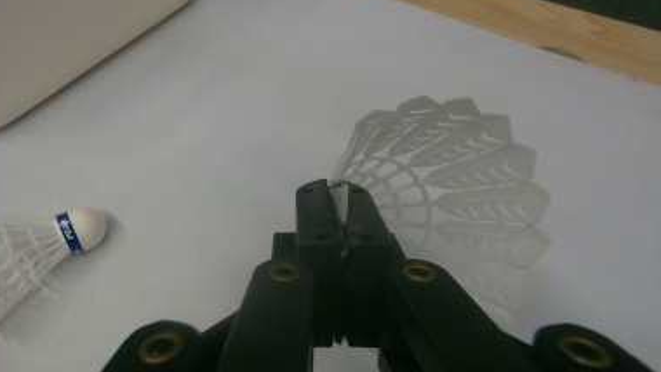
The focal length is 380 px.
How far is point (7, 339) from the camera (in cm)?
20.7
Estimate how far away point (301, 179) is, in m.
0.25
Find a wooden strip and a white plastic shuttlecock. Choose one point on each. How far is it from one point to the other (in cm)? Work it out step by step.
Wooden strip: at (613, 44), depth ≈ 31.6 cm
White plastic shuttlecock: at (442, 167), depth ≈ 14.5 cm
Difference across the image ≈ 24.3 cm
Depth difference = 31.6 − 14.5 = 17.1 cm
Distance = √(difference across the image² + depth difference²) = √(24.3² + 17.1²) = 29.7 cm
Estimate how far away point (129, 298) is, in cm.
21.4
